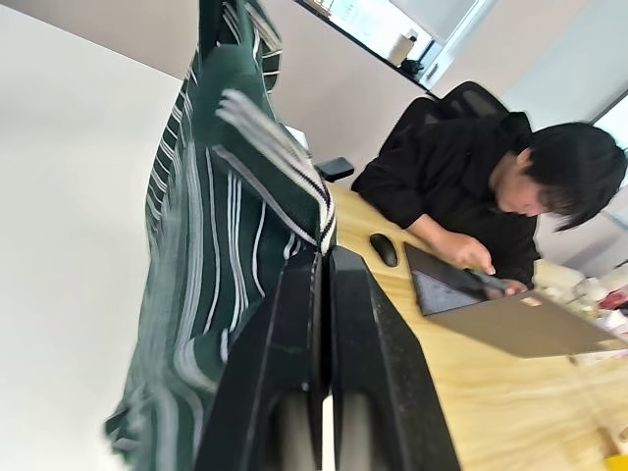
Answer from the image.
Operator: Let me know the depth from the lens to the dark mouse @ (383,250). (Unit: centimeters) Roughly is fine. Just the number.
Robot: 73
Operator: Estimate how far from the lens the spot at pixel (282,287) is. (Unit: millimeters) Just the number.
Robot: 71
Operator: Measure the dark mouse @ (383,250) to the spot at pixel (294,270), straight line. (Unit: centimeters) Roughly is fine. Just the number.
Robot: 67
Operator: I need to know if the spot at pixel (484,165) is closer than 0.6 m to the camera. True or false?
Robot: False
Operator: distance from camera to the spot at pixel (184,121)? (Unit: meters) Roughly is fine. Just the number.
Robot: 0.16
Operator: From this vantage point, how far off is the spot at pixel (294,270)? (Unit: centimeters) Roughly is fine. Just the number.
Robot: 8
